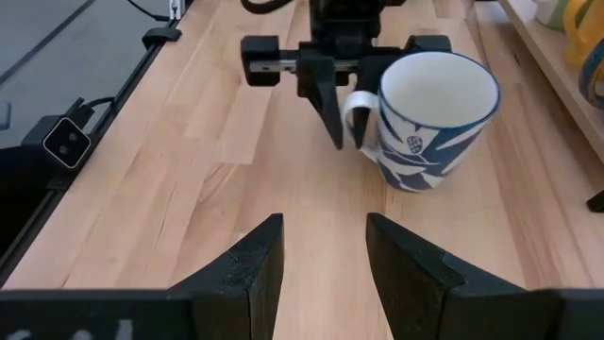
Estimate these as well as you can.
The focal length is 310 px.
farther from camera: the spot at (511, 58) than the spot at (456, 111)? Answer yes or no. Yes.
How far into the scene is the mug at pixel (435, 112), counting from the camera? The camera is 25.5 cm from the mug at pixel (435, 112).
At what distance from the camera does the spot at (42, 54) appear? Roughly 198.3 cm.
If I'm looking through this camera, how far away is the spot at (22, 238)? The depth is 29.6 cm.
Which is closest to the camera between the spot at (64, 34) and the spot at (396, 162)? Closer: the spot at (396, 162)
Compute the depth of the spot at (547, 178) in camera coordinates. 30.1 cm or so.
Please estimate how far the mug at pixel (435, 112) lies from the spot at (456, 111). My estimate is 1.6 cm.
